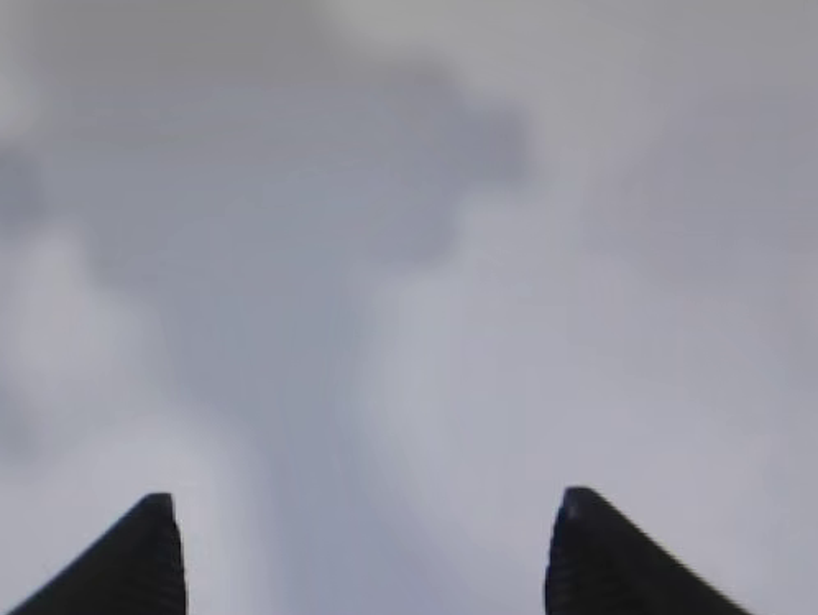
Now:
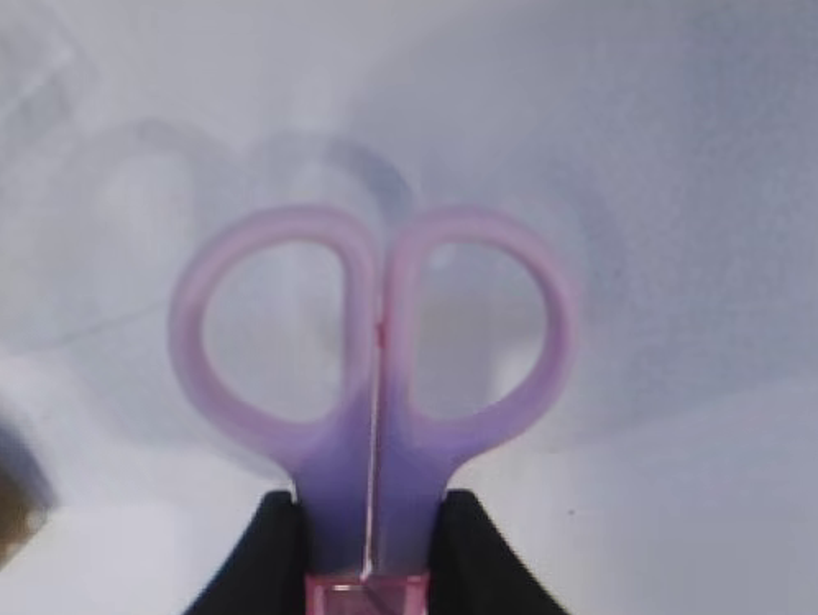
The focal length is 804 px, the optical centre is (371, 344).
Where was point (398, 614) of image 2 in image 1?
out of view
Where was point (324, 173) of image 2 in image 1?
out of view
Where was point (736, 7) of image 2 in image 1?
out of view
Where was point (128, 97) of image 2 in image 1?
out of view
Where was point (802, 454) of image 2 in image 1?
[21, 420]
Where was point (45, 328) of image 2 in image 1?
out of view
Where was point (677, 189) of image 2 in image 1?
out of view
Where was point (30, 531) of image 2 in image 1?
out of view
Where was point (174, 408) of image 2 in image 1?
out of view
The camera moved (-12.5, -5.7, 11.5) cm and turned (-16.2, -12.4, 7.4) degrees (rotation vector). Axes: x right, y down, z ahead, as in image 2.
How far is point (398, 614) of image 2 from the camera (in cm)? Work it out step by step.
Same point in image 1: out of view, so can't triangulate
Estimated depth: about 12.4 cm
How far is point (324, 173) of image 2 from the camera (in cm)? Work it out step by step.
Same point in image 1: out of view, so can't triangulate
Estimated depth: about 12.1 cm
